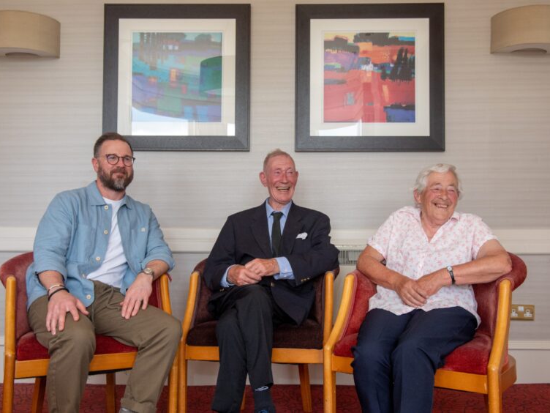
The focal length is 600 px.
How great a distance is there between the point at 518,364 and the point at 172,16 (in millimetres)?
2934

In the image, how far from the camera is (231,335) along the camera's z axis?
260cm

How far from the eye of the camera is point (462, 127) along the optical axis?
3.59 m

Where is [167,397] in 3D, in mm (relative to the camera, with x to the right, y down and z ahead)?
(-606, 1074, 3354)

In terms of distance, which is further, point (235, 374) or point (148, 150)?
point (148, 150)

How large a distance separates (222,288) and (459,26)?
2.13 m

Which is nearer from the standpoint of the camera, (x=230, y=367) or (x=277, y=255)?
(x=230, y=367)

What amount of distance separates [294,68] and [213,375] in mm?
1910

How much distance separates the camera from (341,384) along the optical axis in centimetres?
359

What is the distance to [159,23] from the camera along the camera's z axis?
3.60 metres

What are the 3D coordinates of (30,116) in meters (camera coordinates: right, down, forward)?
(-1.49, -0.55, 3.63)

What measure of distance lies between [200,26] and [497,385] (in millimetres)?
2554

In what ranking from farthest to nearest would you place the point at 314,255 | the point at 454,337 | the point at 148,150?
1. the point at 148,150
2. the point at 314,255
3. the point at 454,337

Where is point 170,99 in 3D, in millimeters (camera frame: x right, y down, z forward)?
(-630, -639, 3584)

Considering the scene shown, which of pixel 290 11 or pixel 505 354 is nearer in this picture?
pixel 505 354

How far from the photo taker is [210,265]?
2.99 meters

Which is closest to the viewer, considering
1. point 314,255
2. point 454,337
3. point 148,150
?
point 454,337

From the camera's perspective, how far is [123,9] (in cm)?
360

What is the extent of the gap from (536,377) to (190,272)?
2154mm

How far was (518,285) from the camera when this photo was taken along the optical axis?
2506mm

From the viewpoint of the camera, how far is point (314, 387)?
11.6ft

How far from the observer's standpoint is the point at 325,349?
254 cm

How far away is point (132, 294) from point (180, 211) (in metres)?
1.03
